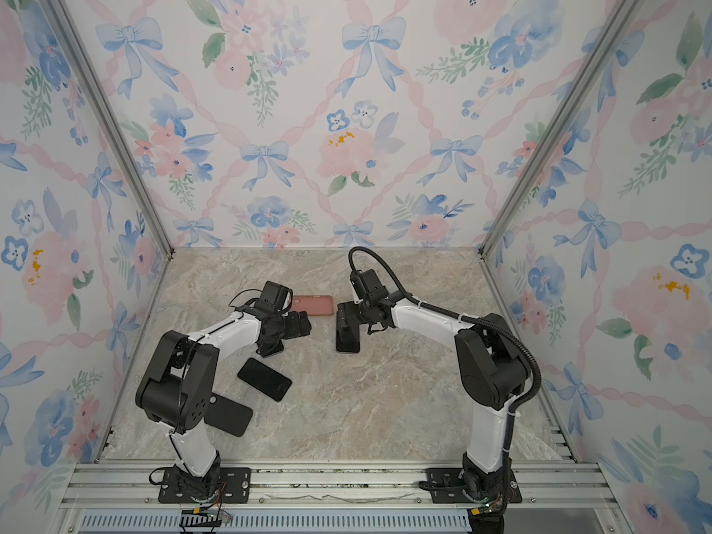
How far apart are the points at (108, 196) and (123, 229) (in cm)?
11.3
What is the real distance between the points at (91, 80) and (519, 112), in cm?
108.7
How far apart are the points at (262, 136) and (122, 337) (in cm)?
71.3
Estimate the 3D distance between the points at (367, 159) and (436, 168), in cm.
21.7
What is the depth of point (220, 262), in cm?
120.2
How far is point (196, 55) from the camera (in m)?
0.79
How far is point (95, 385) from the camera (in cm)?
84.5
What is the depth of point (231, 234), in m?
1.22
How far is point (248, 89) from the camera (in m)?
0.85
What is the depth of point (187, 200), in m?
1.11
